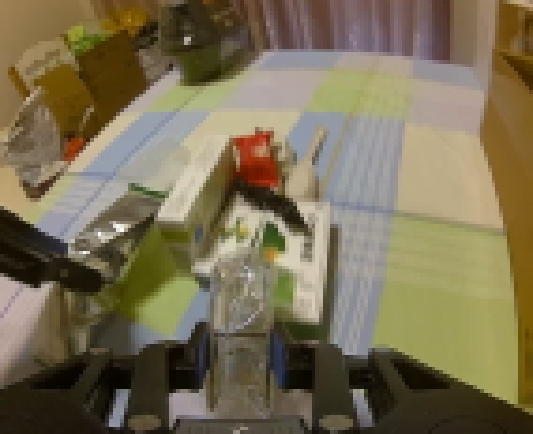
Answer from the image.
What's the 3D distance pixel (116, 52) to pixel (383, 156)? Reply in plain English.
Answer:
The straight-line distance between pixel (116, 52) and pixel (383, 156) is 123.7 cm.
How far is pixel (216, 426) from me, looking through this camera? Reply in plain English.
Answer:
From the viewpoint of this photo, pixel (216, 426) is 5.3 cm away.
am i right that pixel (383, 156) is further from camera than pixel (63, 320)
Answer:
yes
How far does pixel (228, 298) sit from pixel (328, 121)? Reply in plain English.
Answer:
Measured in 3D, the distance from pixel (328, 121) to pixel (228, 298) is 34.7 cm.
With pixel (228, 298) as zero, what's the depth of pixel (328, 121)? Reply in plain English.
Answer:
Pixel (328, 121) sits deeper in the scene than pixel (228, 298), by 29.0 cm.
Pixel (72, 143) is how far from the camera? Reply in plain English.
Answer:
The camera's distance to pixel (72, 143) comes out to 101.2 cm.
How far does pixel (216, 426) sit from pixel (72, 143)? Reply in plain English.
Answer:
The estimated distance from pixel (216, 426) to pixel (72, 143) is 121.6 cm.
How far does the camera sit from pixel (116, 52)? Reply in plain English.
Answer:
Relative to the camera, pixel (116, 52) sits at a depth of 113.5 cm.
